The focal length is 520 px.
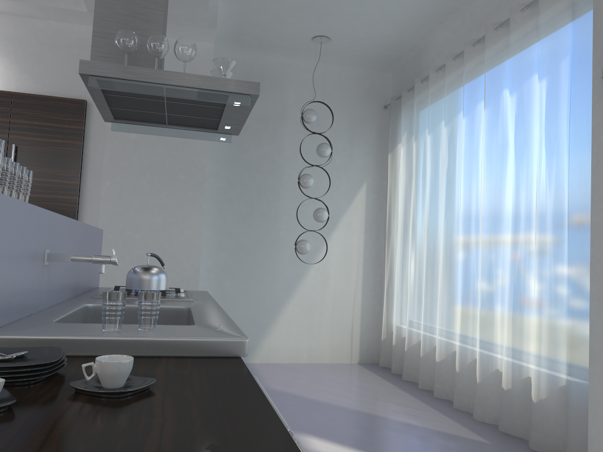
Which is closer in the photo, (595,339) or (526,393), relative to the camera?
(595,339)

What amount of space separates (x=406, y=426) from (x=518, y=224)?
1.66 metres

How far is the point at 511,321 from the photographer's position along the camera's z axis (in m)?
3.68

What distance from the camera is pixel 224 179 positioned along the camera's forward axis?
585 cm

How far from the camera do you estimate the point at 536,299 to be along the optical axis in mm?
3437

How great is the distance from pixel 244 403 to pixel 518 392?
3.11m

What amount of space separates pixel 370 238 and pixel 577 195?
3.20m

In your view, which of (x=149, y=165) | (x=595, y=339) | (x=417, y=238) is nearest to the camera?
(x=595, y=339)

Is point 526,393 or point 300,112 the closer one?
point 526,393

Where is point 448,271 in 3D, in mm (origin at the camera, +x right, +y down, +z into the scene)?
(1299, 398, 4616)

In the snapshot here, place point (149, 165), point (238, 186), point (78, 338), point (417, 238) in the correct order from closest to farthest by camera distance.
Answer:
point (78, 338) < point (149, 165) < point (417, 238) < point (238, 186)

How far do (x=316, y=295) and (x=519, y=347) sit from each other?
2739 mm

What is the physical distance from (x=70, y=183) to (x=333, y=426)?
303cm

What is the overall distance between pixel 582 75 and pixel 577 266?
1164 millimetres

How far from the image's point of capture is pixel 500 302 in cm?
388

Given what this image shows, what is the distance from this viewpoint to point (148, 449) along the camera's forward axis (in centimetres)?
79

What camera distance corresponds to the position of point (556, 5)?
11.4ft

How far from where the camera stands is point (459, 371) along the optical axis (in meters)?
4.27

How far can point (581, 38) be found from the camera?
126 inches

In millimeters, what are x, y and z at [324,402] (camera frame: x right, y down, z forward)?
(193, 1460, 4322)

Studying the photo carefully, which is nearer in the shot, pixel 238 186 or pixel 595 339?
pixel 595 339

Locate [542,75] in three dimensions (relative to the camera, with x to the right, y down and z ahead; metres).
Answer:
(1.62, -1.02, 3.52)

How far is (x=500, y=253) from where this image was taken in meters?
3.93
